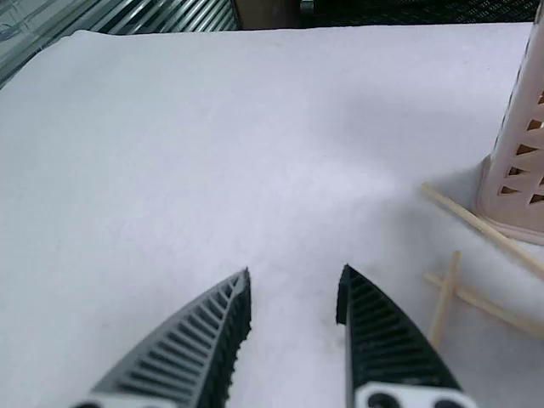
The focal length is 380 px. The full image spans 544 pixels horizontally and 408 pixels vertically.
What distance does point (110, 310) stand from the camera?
241 mm

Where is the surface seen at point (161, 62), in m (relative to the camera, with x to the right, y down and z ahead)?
(-0.128, -0.165, 0.447)

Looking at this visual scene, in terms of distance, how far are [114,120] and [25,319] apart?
0.678ft

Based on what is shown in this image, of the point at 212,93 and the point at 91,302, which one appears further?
the point at 212,93

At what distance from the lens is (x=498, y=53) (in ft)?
1.133

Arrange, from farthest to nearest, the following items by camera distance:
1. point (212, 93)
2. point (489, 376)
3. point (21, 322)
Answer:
1. point (212, 93)
2. point (21, 322)
3. point (489, 376)

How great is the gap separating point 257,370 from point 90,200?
19.8 centimetres

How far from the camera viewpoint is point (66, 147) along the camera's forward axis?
36.5 centimetres

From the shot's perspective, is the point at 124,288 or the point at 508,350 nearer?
the point at 508,350

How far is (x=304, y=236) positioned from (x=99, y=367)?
0.469ft

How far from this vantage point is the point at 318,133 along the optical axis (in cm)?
31.8

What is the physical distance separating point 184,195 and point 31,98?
0.283 metres

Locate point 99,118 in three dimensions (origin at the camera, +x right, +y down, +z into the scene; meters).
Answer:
(-0.173, -0.087, 0.389)

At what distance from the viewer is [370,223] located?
9.84 inches

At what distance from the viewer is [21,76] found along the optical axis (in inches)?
19.29

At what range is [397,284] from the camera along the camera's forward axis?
0.719 ft

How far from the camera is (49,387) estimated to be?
0.708 feet

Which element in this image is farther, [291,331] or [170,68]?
[170,68]

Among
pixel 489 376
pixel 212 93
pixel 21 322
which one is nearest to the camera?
pixel 489 376

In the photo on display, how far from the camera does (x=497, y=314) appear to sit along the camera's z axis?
0.198m

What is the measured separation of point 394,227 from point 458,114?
0.124 m

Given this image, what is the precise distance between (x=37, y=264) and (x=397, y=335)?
26.9 cm

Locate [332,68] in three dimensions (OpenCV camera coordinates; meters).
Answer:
(0.060, -0.134, 0.378)
